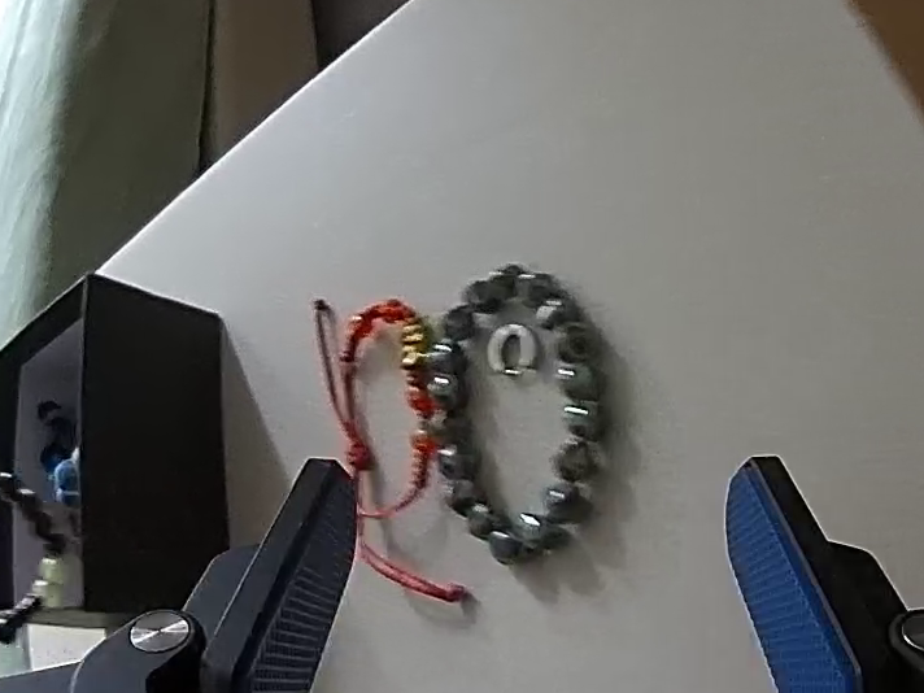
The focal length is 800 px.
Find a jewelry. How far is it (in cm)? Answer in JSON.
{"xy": [517, 537], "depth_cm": 18.4}
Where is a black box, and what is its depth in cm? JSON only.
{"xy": [120, 356], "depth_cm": 24.9}
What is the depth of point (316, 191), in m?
0.270
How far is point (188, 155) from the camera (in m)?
0.656
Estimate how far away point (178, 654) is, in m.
0.071
